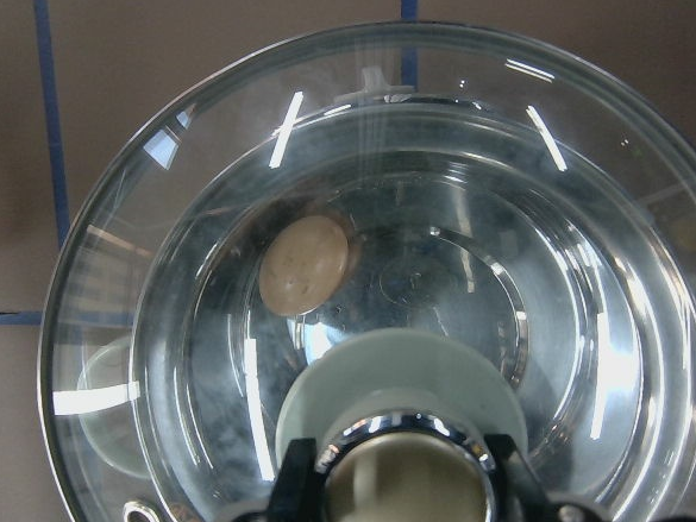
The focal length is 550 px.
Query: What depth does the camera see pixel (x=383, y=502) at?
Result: 13.1cm from the camera.
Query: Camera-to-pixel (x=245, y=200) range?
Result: Its depth is about 23.4cm.
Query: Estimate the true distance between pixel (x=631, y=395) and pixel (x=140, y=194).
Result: Straight line: 21.3cm.
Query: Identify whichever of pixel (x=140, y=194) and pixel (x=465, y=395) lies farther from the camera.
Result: Pixel (x=140, y=194) is the farther one.
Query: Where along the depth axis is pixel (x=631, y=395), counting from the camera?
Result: Estimated at 22.6cm.
